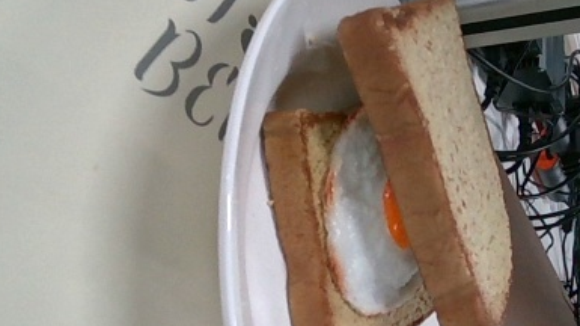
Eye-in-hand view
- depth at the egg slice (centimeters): 21
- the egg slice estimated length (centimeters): 7
